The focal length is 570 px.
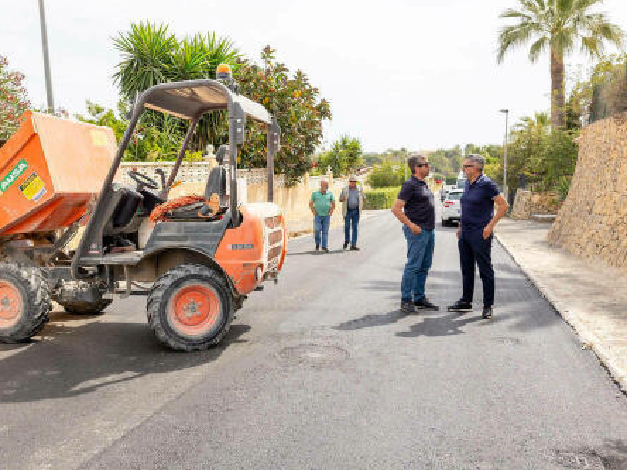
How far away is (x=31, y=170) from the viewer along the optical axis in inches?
229

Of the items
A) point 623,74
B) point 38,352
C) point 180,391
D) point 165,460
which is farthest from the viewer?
point 623,74

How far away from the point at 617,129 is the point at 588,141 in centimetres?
355

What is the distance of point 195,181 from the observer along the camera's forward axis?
15099 millimetres

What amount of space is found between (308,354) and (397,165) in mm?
55281

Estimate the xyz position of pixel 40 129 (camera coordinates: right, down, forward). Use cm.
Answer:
(-281, -109, 569)

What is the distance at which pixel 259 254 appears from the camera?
5.60 m

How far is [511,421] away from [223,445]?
78.5 inches

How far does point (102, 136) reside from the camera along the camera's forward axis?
6.93 m

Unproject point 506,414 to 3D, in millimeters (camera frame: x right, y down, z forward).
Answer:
(1372, 1280, 4188)

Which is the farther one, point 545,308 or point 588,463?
point 545,308

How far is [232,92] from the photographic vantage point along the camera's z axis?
559 cm

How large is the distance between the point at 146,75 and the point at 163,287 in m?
15.7

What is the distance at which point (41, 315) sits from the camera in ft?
19.1

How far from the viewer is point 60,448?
3.55 meters

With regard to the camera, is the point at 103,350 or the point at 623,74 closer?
the point at 103,350

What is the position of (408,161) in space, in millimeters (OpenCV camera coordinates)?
(1214, -944, 7359)

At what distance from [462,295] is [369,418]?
4331 mm

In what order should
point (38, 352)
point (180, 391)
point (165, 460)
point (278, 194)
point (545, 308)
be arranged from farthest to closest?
point (278, 194) → point (545, 308) → point (38, 352) → point (180, 391) → point (165, 460)

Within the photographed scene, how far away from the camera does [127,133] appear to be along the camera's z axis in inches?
222

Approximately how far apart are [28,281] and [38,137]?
149 cm

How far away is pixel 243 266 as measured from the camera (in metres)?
5.59

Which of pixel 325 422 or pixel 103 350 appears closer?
pixel 325 422
